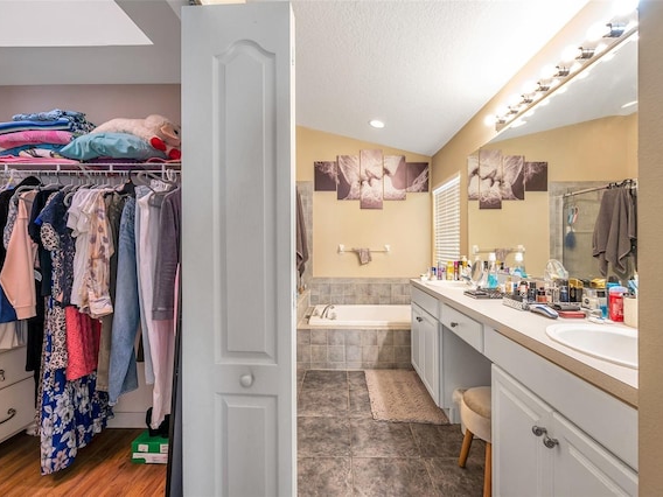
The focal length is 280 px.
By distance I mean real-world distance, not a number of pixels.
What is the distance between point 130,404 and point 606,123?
10.2ft

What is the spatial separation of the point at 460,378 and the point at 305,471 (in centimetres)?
118

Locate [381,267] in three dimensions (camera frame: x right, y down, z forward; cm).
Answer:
(69, 26, 379)

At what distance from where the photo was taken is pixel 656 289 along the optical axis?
495mm

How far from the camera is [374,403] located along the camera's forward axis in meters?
2.22

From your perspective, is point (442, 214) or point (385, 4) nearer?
point (385, 4)

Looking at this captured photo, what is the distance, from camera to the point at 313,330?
2.87 meters

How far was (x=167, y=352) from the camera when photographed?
1257 mm

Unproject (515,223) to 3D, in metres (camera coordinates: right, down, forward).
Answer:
(1.31, -0.18, 1.92)

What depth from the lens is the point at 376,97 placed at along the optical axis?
2.45 m

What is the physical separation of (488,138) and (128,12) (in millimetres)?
2373

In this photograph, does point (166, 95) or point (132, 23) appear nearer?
point (132, 23)

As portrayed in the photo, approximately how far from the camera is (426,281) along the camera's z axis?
2.68m

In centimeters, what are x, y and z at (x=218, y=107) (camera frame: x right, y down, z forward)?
(-39, -49, 98)

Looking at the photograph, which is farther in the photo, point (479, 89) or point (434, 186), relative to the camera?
point (434, 186)

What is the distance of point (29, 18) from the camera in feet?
5.20

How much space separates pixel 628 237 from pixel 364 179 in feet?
9.58

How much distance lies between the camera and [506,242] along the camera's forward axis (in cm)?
203

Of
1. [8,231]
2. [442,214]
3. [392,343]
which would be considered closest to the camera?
[8,231]

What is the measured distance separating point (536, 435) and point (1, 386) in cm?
269

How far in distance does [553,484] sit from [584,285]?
3.09ft

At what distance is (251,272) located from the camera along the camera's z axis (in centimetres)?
98

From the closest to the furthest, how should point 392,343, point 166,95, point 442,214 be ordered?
1. point 166,95
2. point 392,343
3. point 442,214
